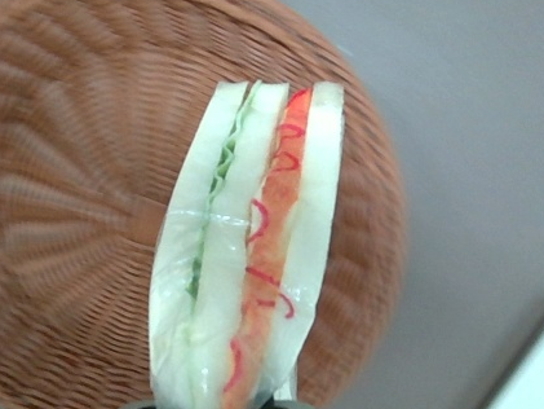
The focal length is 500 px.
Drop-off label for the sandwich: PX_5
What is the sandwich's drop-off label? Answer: PX_5
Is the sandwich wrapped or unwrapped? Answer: Wrapped in clear plastic
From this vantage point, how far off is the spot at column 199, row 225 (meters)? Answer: approximately 0.135 metres
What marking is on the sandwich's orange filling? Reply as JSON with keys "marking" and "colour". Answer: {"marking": "squiggly lines", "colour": "red"}
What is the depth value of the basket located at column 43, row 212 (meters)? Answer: approximately 0.327 metres
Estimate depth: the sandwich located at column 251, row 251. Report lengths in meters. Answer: approximately 0.130 metres
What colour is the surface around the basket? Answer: Grey
